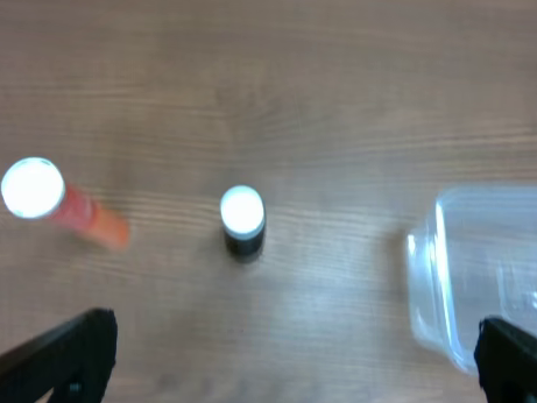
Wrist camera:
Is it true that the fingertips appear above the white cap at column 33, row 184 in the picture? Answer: no
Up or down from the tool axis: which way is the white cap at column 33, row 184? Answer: down
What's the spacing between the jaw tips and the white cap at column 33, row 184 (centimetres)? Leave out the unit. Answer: 21.6
